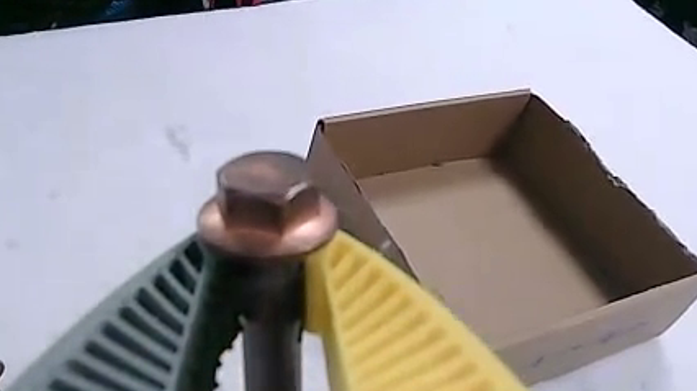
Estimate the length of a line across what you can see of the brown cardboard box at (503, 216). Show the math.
Real span ~ 17.4 cm
Endpoints: (382, 111), (645, 340)
Apparent span = sqrt((645 - 382)**2 + (340 - 111)**2) = 349 px
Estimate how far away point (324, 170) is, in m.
0.380
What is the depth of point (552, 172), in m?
0.442
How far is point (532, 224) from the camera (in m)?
0.440
